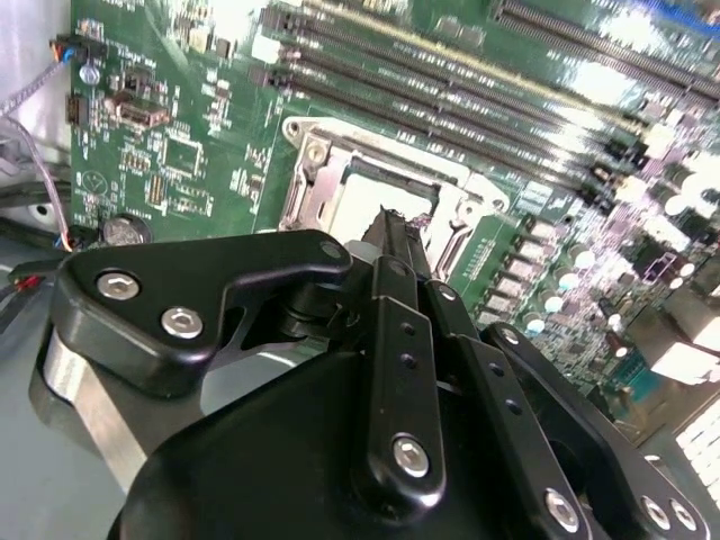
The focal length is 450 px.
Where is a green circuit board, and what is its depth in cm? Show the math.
Location: (206, 173)
Endpoints: (73, 20), (660, 213)
Apparent span = sqrt((660 - 73)^2 + (213 - 20)^2) = 618 px
Physical span: about 25.6 cm
Depth = focal length * physical span / apparent span = 450 * 25.6 / 618 = 18.6 cm
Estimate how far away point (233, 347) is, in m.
0.095
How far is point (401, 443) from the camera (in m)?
0.064
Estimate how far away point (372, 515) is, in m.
0.060
